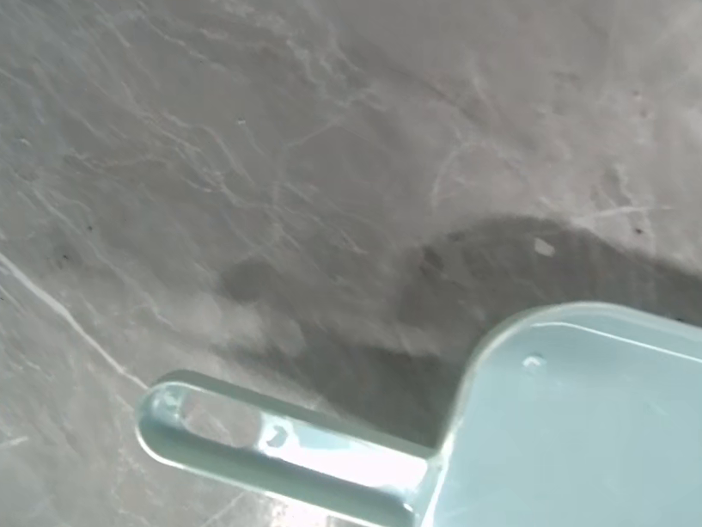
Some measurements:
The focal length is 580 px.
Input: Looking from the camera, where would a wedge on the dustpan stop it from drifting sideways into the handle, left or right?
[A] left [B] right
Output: A
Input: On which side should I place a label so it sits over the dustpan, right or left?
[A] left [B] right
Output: B
